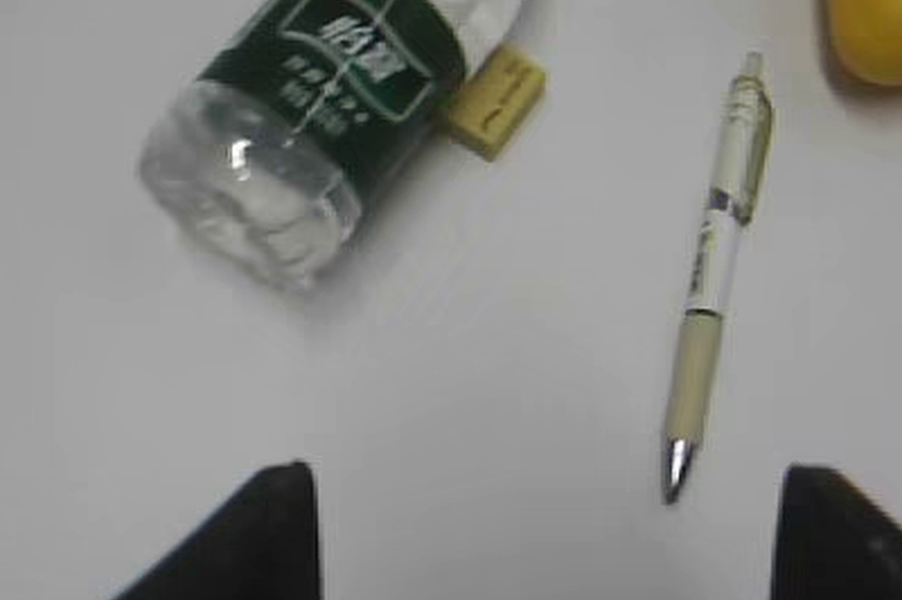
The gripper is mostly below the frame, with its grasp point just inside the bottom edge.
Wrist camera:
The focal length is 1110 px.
Q1. aim check on the bottle located at [283, 143], tolerance 5.1 cm
True or false?
A1. False.

